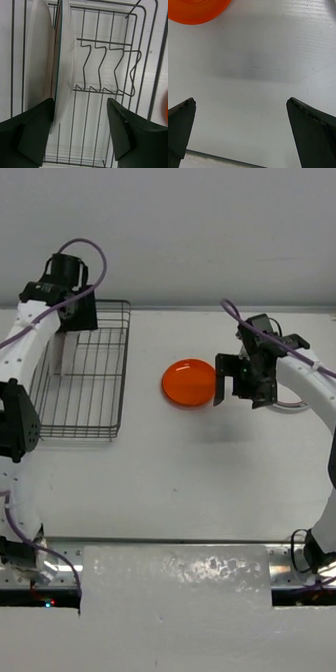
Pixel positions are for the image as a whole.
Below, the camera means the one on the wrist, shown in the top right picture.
1. How far ahead of your fingertips is the orange plate at (186,1), counting only the way the gripper faces?
0.137m.
2. aim check on the orange plate at (186,1), tolerance 0.05m
Reply YES or NO.
NO.
